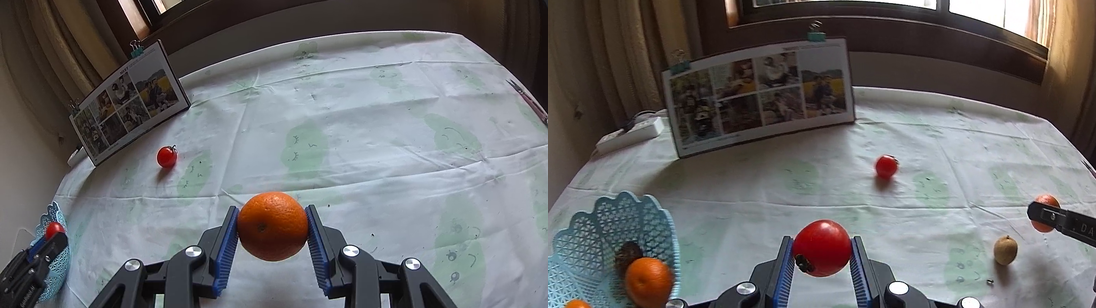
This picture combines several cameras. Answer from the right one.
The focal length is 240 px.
In the comparison between the small tomato located at (x=886, y=166) and the brownish kiwi-like fruit located at (x=1006, y=249), the closer to the camera is the brownish kiwi-like fruit.
The real width of the large red tomato located at (x=823, y=246) is roughly 2.9 centimetres.
The distance between the lens and the large red tomato located at (x=823, y=246) is 10.6 centimetres.
